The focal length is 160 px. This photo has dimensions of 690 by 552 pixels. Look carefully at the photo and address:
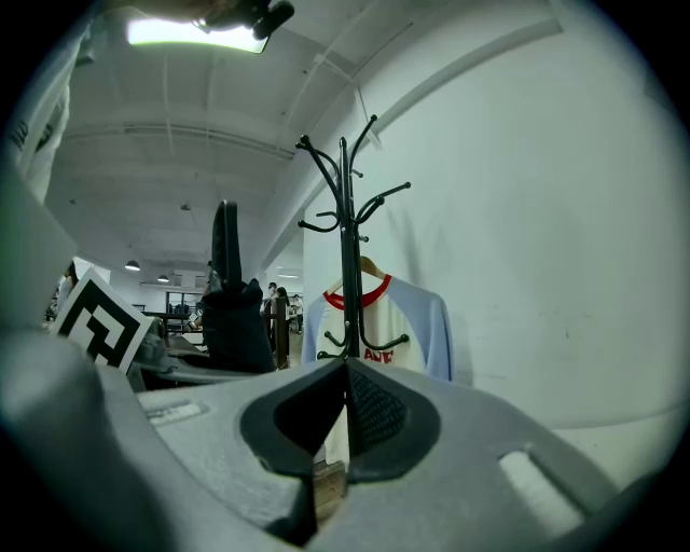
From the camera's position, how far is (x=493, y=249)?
1.243 feet

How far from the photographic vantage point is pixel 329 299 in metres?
0.528

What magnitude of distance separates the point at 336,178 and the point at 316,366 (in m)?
0.538

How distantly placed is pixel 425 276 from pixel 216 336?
0.605 m

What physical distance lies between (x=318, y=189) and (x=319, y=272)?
78.7cm

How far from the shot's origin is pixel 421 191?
0.590m

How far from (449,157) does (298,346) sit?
4.979 metres

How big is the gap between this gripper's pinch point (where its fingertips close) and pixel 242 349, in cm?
10.5

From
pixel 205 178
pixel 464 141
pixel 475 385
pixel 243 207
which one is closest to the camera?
pixel 475 385

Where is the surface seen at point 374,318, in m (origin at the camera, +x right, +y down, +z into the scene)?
(0.082, 0.121, 0.440)

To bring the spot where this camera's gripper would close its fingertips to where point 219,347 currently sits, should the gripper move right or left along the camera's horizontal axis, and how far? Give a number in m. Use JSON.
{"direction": "left", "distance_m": 0.120}

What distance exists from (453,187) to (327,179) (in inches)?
17.74

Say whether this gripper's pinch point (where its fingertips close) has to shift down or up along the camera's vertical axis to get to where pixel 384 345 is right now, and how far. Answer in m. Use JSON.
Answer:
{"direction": "down", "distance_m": 0.130}

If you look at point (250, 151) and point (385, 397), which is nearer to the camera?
point (385, 397)

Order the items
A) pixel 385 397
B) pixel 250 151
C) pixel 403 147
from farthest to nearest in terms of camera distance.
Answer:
pixel 250 151, pixel 403 147, pixel 385 397

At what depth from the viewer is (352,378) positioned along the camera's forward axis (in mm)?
97

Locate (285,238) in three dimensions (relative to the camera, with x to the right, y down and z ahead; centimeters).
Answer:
(-98.5, -60.1, 255.2)

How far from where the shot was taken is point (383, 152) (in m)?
0.775

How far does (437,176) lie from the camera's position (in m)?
0.531

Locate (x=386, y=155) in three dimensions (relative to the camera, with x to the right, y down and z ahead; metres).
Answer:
(0.225, -0.651, 0.755)

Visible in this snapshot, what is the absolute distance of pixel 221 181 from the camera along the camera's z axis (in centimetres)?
261.8

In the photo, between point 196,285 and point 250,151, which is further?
point 196,285

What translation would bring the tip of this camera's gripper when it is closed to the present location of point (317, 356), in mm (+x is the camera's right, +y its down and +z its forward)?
(-84, 215, 395)

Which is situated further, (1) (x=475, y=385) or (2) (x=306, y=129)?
(2) (x=306, y=129)

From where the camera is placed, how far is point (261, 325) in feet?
0.533

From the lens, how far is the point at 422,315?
15.02 inches

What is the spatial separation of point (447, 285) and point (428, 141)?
2.057ft
